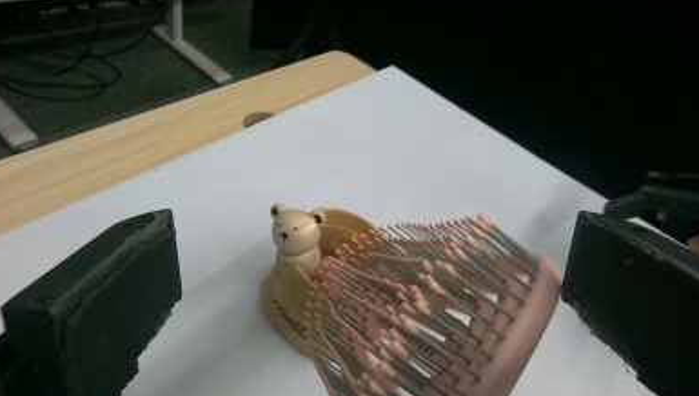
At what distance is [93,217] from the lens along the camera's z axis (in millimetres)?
297

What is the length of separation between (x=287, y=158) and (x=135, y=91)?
135.5 cm

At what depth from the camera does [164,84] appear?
1.542 m

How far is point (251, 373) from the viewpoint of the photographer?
0.253 m

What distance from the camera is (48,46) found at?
150.7 centimetres

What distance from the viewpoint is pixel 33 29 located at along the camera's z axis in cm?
155.0

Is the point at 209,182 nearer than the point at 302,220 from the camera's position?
No

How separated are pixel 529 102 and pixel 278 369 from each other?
3.505 feet

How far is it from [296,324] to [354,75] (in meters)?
0.437

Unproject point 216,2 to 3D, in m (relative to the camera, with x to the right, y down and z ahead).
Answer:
(-0.722, -1.062, 2.109)

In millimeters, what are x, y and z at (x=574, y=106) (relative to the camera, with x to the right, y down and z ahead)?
(575, -234, 1022)

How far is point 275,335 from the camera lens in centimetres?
27.4

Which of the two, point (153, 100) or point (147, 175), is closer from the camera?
point (147, 175)

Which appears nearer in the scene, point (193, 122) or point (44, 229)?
point (44, 229)

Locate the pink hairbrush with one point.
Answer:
(423, 315)

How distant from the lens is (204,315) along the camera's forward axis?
270mm

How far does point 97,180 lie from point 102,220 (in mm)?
69

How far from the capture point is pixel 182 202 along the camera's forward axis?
329 millimetres
